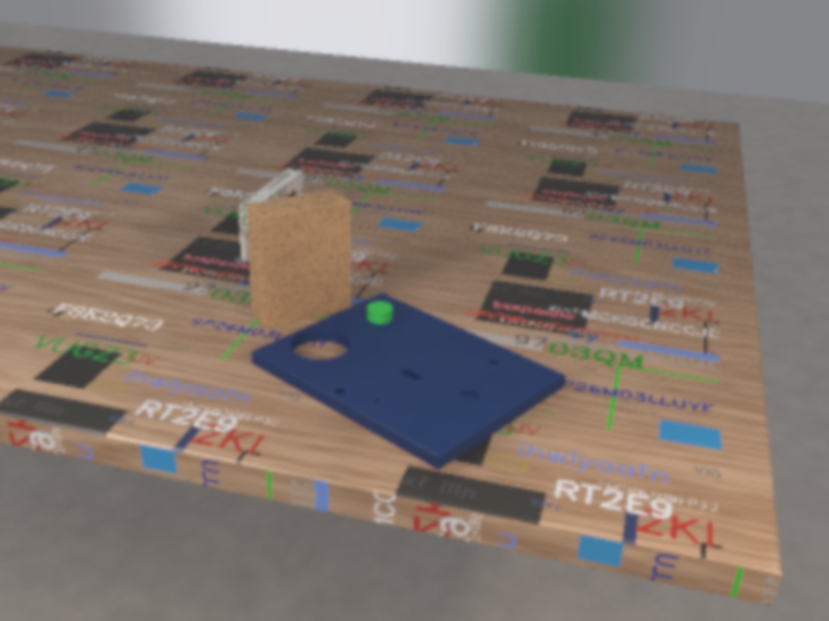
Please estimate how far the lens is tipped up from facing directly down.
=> Approx. 62°.
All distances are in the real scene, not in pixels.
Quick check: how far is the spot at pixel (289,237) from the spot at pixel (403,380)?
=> Approx. 0.166 m.
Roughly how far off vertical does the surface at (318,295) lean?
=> Approx. 0°.
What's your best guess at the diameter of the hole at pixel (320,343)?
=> Approx. 0.050 m.
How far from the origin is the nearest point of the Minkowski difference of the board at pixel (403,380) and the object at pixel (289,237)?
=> Approx. 0.012 m.
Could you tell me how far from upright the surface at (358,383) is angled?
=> Approx. 90°.
